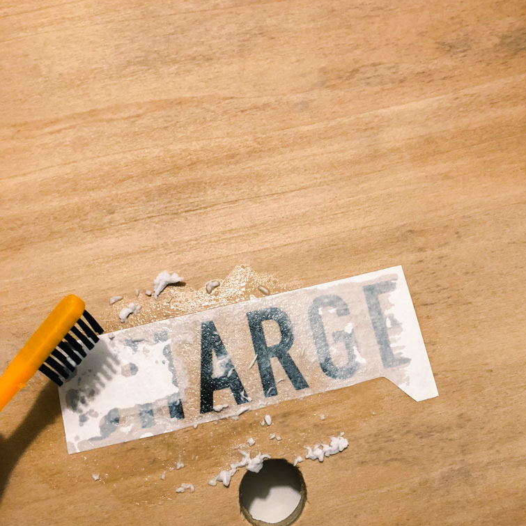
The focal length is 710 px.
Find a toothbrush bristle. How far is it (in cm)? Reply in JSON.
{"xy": [72, 350], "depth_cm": 24.9}
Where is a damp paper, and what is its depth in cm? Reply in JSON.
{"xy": [246, 360], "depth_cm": 25.9}
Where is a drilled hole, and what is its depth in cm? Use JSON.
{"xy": [272, 495], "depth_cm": 27.3}
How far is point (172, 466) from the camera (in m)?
0.254
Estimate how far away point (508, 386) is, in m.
0.265
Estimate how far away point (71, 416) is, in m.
0.253
